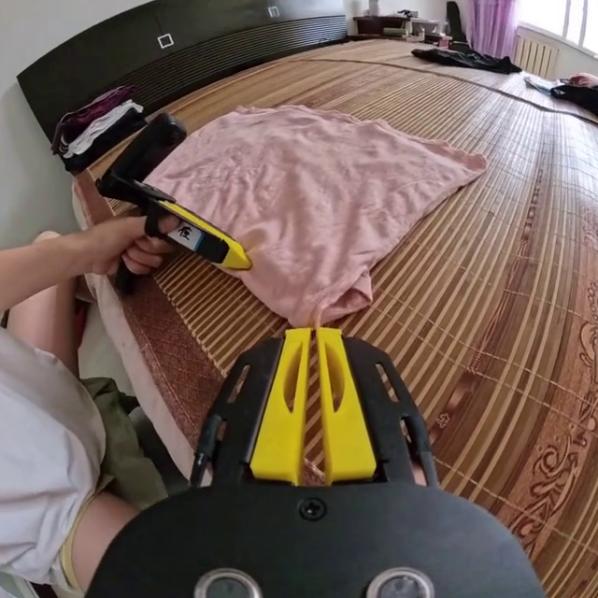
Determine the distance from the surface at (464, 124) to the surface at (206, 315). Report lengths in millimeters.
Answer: 609 mm
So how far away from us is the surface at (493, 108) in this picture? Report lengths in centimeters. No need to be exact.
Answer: 46 cm
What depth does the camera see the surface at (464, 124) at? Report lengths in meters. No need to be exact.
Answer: 0.42 m
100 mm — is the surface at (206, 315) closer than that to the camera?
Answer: No
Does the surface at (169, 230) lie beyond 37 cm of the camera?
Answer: No
